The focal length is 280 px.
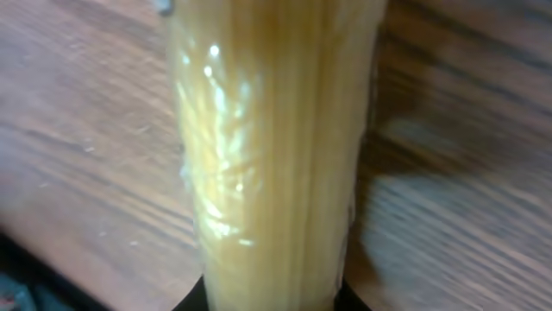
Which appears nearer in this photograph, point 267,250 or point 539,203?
point 267,250

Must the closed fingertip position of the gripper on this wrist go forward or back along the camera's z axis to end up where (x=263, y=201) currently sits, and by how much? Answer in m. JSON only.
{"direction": "back", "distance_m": 0.038}

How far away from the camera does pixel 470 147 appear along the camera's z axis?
8.6 cm

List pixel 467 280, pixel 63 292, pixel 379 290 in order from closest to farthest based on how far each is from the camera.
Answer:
pixel 467 280, pixel 379 290, pixel 63 292

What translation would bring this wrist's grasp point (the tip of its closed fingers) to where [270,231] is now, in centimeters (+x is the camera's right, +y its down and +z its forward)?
(0.0, -1.9, -3.7)

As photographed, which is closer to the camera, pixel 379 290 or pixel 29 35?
pixel 379 290

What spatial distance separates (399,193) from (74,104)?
179 millimetres

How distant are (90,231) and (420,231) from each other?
243 mm

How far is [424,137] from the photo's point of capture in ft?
0.296

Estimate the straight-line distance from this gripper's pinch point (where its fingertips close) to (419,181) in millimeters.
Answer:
57

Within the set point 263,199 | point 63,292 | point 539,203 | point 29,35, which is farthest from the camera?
point 63,292

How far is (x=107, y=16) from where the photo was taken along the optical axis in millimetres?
124

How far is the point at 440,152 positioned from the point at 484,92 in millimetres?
21

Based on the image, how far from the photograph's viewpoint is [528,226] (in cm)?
8.9

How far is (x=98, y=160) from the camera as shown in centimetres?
17.7

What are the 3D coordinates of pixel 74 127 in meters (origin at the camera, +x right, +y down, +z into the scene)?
(-0.124, -0.017, 0.172)

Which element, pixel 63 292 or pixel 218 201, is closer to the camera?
pixel 218 201

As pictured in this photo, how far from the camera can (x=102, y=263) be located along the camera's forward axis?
249 mm

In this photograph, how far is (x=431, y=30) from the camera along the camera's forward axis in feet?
0.255

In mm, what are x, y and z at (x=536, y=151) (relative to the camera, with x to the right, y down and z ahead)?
(75, -1, 79)

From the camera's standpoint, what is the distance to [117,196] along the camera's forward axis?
186 millimetres

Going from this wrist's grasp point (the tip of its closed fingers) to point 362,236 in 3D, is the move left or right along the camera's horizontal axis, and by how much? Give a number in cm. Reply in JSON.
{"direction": "right", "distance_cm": 3.8}

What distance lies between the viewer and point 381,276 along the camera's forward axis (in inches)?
4.80

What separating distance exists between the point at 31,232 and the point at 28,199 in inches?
2.53

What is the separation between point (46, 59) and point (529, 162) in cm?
22.3

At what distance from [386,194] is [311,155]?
0.061 meters

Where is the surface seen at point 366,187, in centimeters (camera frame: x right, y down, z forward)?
(3.6, 1.2, 10.6)
